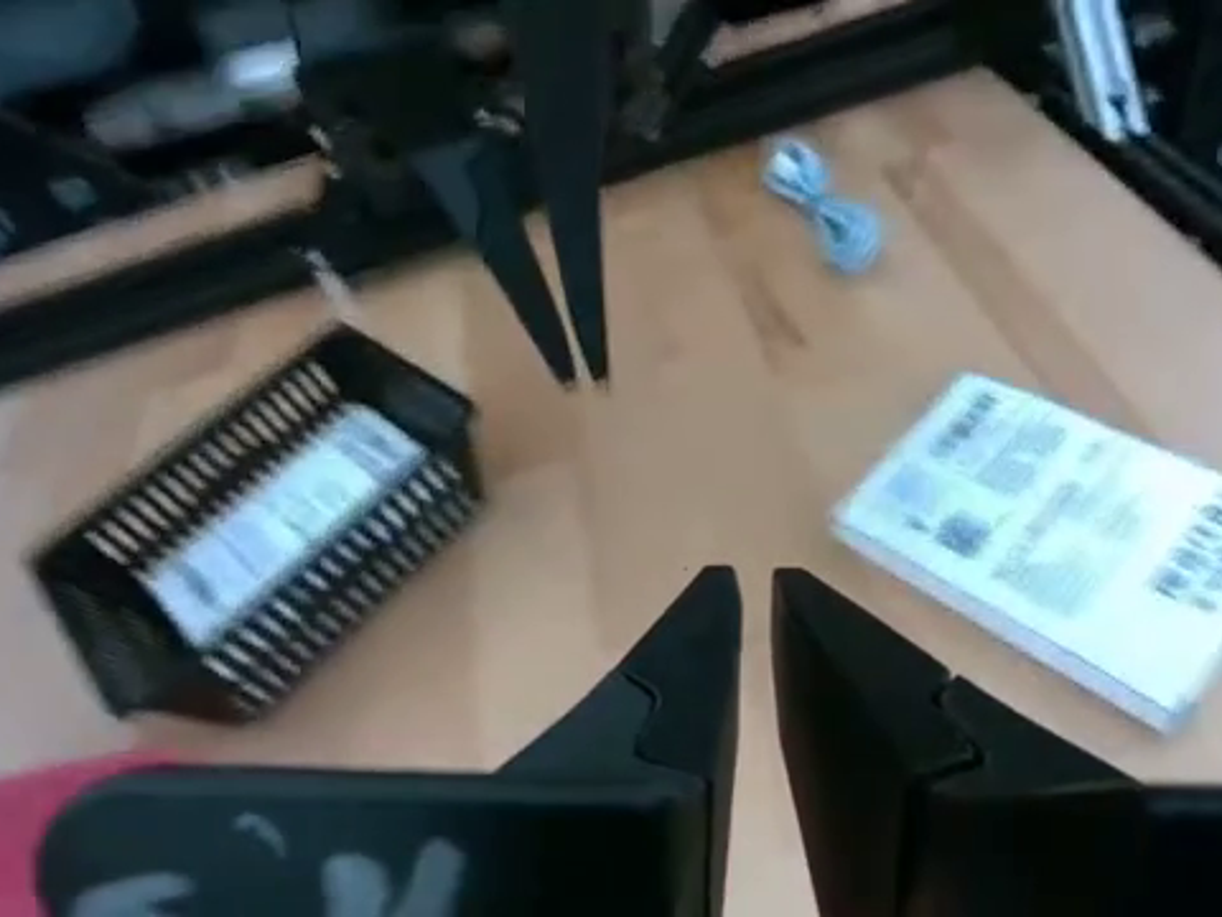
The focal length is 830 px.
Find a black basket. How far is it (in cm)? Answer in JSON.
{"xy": [235, 497], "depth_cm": 36.0}
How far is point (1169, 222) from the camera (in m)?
0.378
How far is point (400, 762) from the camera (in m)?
0.284
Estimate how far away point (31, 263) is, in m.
0.589
